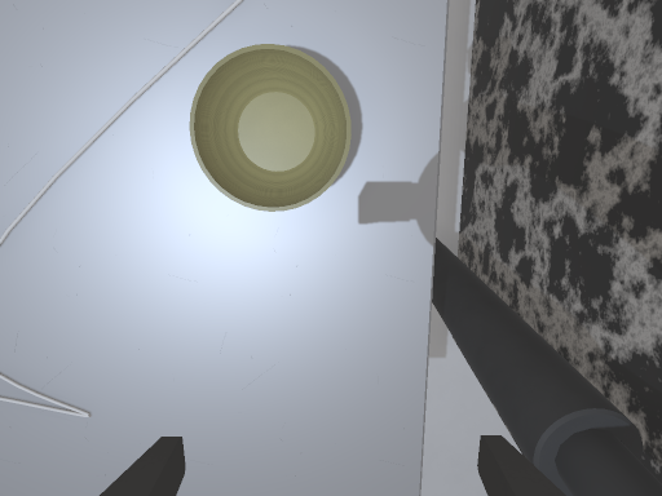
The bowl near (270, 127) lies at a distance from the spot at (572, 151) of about 16 inches.
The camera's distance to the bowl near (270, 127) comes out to 12 inches.
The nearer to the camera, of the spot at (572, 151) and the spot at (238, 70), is the spot at (238, 70).
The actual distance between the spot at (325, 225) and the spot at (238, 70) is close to 5 inches.
